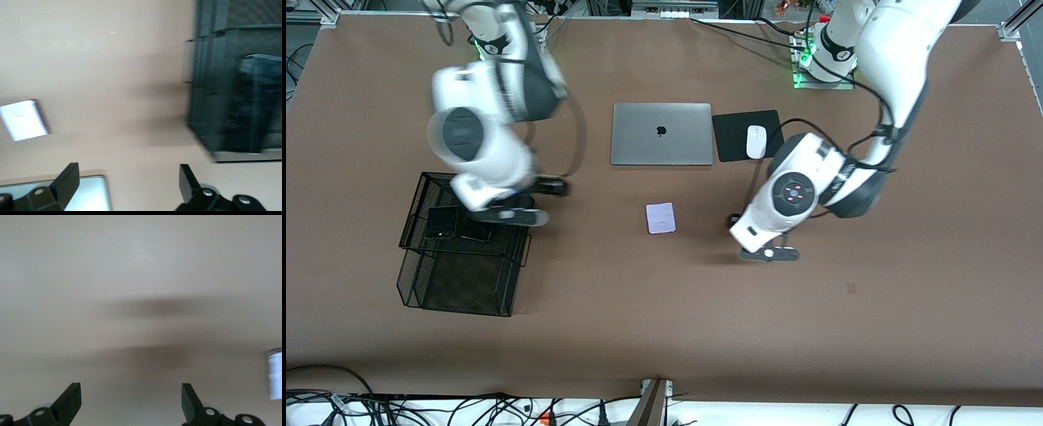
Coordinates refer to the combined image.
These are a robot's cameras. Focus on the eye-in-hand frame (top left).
Q: Operator question: is the basket at (x=207, y=88) on the right of the gripper? Return a boolean.
A: true
Q: In the direction the gripper is pointing, how far off is the basket at (x=207, y=88)? Reply in plain English.
A: 12.8 centimeters more.
Q: How much should the hand move up or down, in its own frame, to line up with the basket at (x=207, y=88)? Reply in plain English.
A: 7.5 centimeters up.
